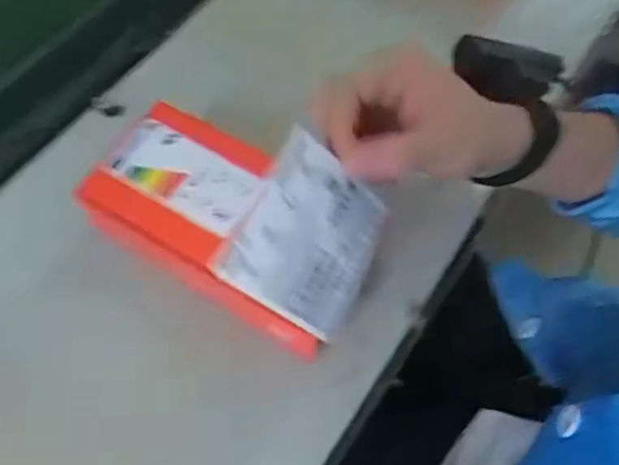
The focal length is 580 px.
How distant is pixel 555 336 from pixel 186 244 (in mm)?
330

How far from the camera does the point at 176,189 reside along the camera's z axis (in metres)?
0.375

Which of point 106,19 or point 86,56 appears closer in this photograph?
point 86,56

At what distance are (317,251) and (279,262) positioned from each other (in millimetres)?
21

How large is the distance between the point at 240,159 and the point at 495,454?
300 millimetres

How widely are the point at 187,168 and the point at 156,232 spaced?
0.047m

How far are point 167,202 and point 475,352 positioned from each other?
299 mm

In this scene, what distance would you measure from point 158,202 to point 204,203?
0.095 feet

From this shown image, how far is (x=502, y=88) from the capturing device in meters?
0.367

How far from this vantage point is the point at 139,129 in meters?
0.391

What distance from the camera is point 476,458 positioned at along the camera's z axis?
46.7 centimetres

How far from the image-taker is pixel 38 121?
1.520 feet

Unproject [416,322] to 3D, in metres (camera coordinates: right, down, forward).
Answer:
(0.074, 0.062, 0.402)

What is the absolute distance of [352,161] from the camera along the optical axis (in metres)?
0.285

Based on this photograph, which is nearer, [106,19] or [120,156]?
[120,156]

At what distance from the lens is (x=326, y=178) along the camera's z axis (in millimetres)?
278

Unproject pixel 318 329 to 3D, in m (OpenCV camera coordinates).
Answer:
(0.004, 0.047, 0.284)

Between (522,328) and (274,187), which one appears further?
(522,328)

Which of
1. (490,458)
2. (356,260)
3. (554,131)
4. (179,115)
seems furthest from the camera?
(490,458)

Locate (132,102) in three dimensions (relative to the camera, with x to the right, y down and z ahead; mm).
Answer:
(-145, -106, 476)

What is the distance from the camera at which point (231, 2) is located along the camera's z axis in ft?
1.614

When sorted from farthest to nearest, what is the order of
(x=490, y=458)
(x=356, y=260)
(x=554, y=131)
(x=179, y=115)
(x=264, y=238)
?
1. (x=490, y=458)
2. (x=179, y=115)
3. (x=554, y=131)
4. (x=356, y=260)
5. (x=264, y=238)

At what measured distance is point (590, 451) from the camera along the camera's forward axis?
33.1 cm
